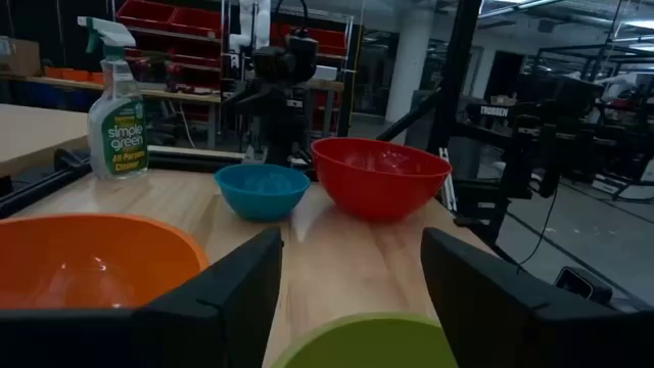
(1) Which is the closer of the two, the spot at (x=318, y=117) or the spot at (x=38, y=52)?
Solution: the spot at (x=38, y=52)
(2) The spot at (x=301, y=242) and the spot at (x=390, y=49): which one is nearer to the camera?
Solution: the spot at (x=301, y=242)
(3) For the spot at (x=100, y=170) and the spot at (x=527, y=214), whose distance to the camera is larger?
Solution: the spot at (x=527, y=214)
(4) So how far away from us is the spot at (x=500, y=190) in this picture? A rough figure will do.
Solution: 84 centimeters
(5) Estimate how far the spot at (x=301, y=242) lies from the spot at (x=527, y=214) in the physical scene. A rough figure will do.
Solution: 350 centimeters
